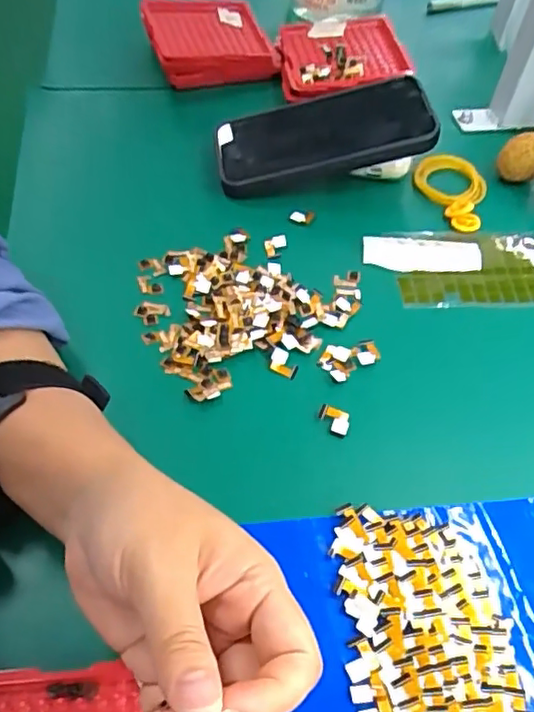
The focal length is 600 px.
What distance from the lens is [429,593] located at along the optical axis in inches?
11.07

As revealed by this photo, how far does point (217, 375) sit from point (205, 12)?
1.270 ft

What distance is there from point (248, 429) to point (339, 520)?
0.081 meters

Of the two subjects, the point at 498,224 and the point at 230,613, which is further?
the point at 498,224

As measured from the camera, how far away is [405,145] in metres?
0.451

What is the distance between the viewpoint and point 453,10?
687mm

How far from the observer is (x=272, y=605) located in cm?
19.5

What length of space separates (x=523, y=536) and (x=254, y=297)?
8.12 inches

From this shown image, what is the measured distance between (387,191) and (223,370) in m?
0.214

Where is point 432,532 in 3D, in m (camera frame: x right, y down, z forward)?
(0.084, 0.091, 0.302)

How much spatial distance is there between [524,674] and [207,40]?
0.584 m

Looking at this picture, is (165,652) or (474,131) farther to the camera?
(474,131)

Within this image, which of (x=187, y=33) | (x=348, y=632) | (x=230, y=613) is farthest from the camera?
(x=187, y=33)

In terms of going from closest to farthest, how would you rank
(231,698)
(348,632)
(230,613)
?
(231,698) → (230,613) → (348,632)

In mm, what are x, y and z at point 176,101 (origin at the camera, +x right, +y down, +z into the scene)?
(-78, -212, 531)

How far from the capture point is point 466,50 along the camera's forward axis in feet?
2.070

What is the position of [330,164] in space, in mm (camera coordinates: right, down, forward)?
(44, -133, 449)

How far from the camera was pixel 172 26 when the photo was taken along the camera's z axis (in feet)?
1.877

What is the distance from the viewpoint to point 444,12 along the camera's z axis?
0.688 m

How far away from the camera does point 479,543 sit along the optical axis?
0.994 feet

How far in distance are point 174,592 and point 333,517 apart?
0.449ft

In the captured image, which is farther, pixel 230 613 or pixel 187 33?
pixel 187 33

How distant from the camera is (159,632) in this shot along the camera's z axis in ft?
0.569
